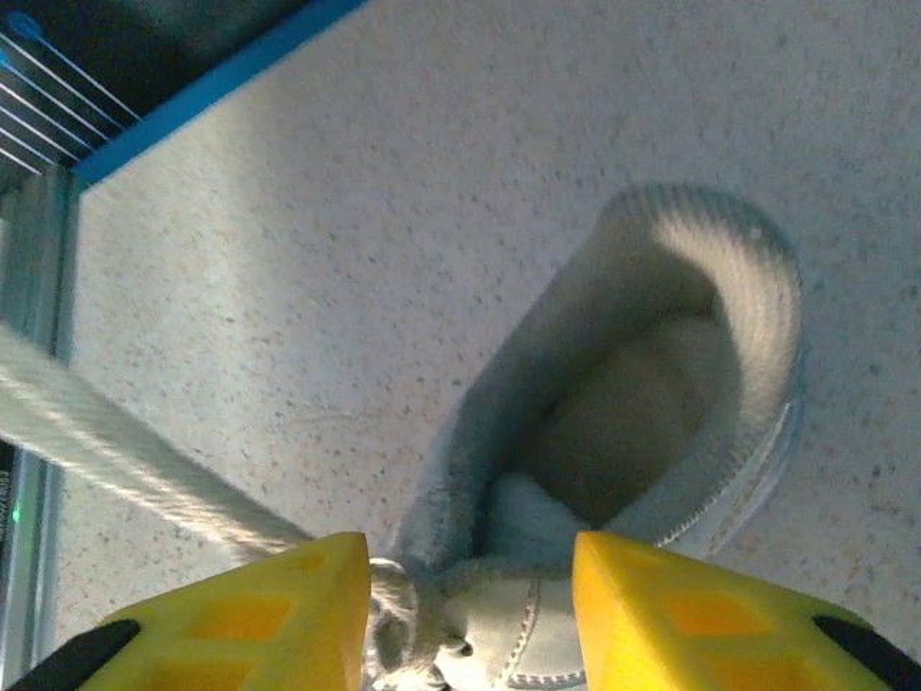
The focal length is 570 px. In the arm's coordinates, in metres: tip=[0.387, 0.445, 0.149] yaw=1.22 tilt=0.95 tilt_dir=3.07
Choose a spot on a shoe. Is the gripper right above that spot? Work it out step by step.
Shoe: pixel (635, 411)
Where the gripper would land: (511, 570)
Gap right in the image ≈ 0.023 m
Gap up in the image ≈ 0.053 m
Image right, in the arm's axes = (cos(yaw), sin(yaw)) = (cos(1.22), sin(1.22)) = (0.344, 0.939)
Image up, in the arm's axes = (-sin(yaw), cos(yaw)) = (-0.939, 0.344)
Move = gap right × image right + gap up × image up = 0.023 × (0.344, 0.939) + 0.053 × (-0.939, 0.344) = (-0.042, 0.040) m
New position = tip + move = (0.387, 0.445) + (-0.042, 0.040) = (0.345, 0.485) m
Distance to move = √((-0.042)² + 0.040²) = 0.058 m
Lined up (within 0.02 m)? 0.058 ≥ 0.02, so no
